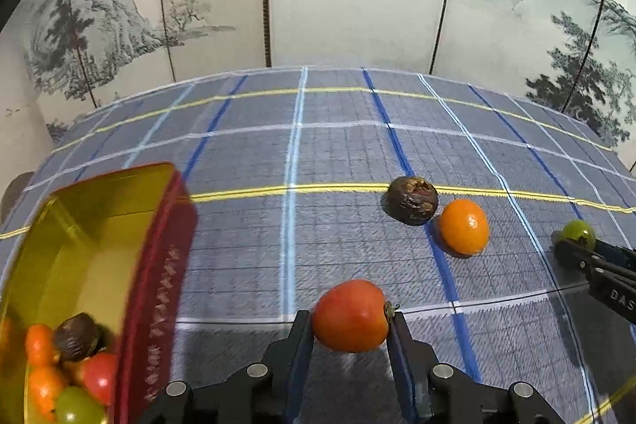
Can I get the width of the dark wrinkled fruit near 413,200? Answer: 4 centimetres
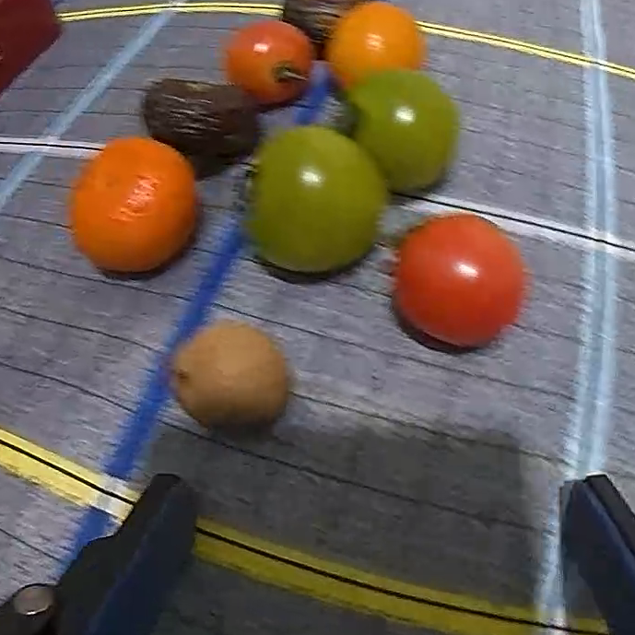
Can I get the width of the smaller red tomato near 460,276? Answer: 3 centimetres
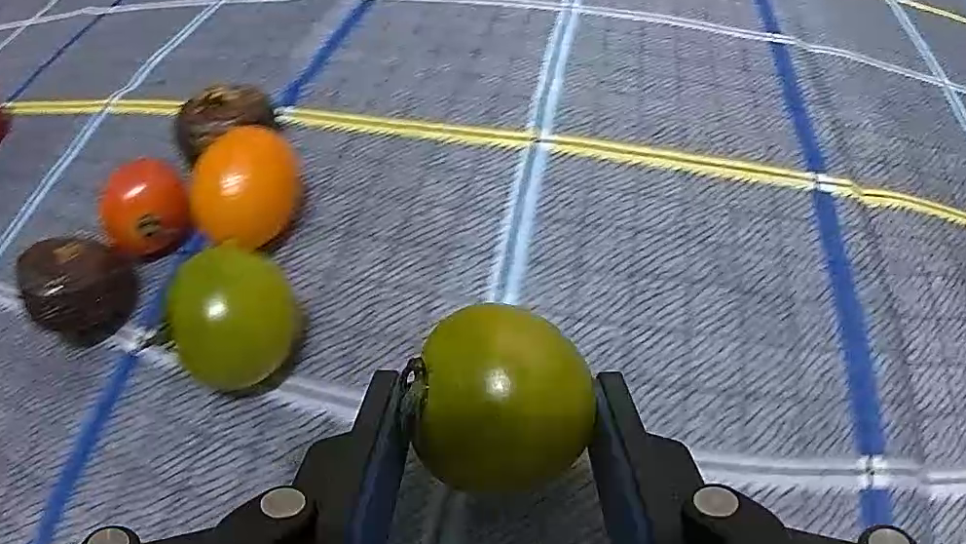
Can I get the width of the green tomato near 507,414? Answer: 3 centimetres
